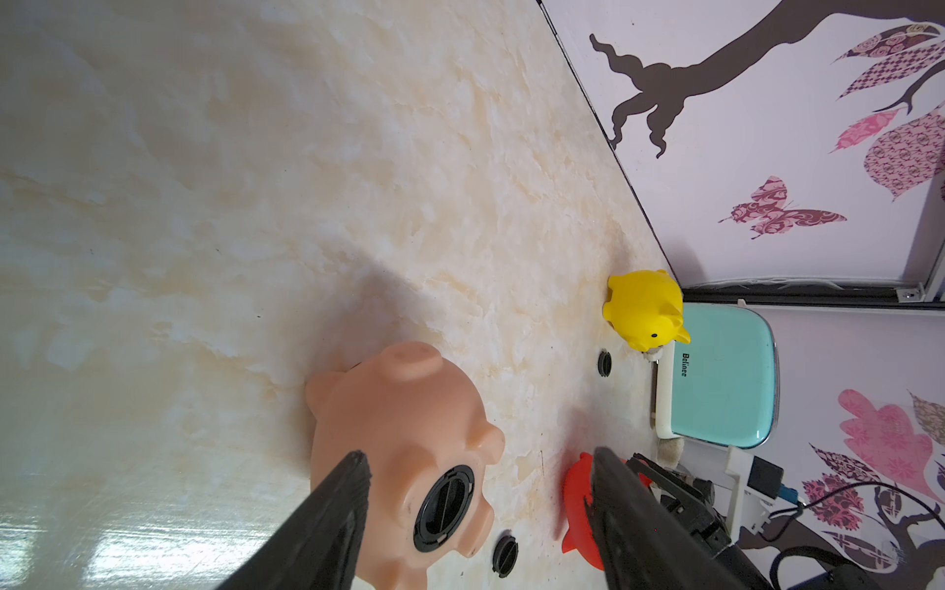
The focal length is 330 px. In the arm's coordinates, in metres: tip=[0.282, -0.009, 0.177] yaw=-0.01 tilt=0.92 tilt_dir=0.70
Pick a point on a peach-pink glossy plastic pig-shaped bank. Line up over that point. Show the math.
Peach-pink glossy plastic pig-shaped bank: pixel (401, 408)
Where the gripper would land: (293, 381)
Error right in the picture ≈ 0.025 m
Error up in the picture ≈ -0.004 m
Picture right, in the arm's axes = (cos(yaw), sin(yaw)) = (cos(-0.01), sin(-0.01)) = (1.000, -0.010)
Picture up, in the arm's axes = (-sin(yaw), cos(yaw)) = (0.010, 1.000)
Move = error right × picture right + error up × picture up = 0.025 × (1.000, -0.010) + (-0.004) × (0.010, 1.000) = (0.025, -0.004) m
Target = tip + move = (0.282, -0.009) + (0.025, -0.004) = (0.307, -0.013) m
Length of the move = √(0.025² + (-0.004)²) = 0.025 m
Lined up already (within 0.02 m)? 0.025 ≥ 0.02, so no
